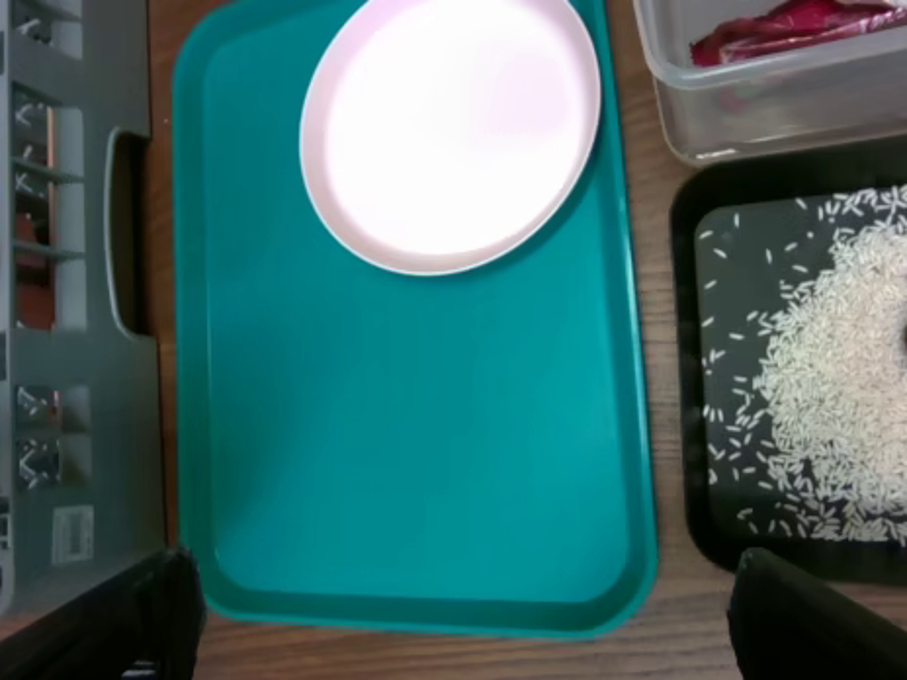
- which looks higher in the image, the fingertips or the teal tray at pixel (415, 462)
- The teal tray at pixel (415, 462)
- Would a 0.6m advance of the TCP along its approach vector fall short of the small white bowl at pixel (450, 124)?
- Nope
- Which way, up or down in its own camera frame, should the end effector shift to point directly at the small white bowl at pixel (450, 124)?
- Up
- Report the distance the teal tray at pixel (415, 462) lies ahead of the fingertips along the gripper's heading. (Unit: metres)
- 0.243m
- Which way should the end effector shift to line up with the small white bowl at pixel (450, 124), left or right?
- Left
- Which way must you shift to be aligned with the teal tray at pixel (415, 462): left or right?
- Left
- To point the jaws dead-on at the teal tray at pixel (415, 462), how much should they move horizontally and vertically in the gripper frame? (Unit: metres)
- Left: 0.030m / down: 0.146m
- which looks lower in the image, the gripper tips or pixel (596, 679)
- Pixel (596, 679)
